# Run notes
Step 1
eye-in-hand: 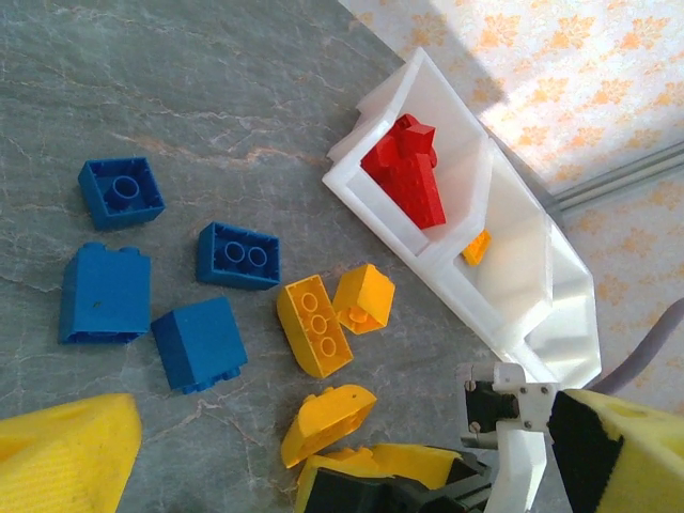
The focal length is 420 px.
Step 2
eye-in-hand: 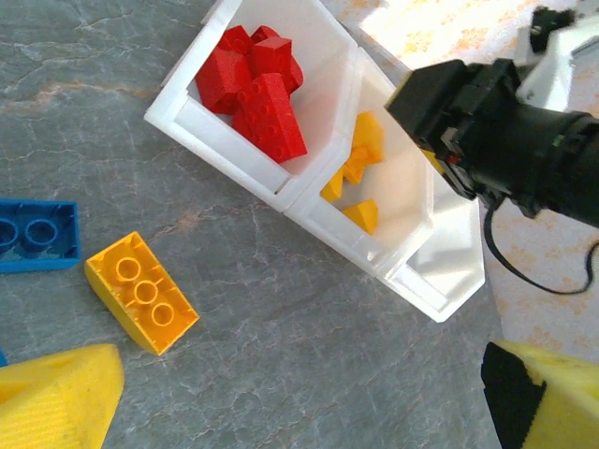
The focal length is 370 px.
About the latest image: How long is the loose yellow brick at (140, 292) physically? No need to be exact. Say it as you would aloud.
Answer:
sixty-four millimetres
